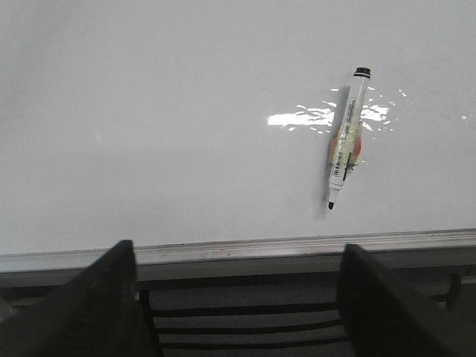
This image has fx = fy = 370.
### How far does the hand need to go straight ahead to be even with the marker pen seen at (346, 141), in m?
About 0.235 metres along the axis.

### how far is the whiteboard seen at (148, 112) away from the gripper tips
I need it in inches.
It measures 11.3 inches.

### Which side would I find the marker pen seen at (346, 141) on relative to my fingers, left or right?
Right.

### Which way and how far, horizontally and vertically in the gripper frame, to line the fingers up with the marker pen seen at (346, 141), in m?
You'd move 0.106 metres right and 0.031 metres down.

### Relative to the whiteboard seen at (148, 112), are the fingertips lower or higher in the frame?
In the frame, the fingertips appear lower than the whiteboard seen at (148, 112).

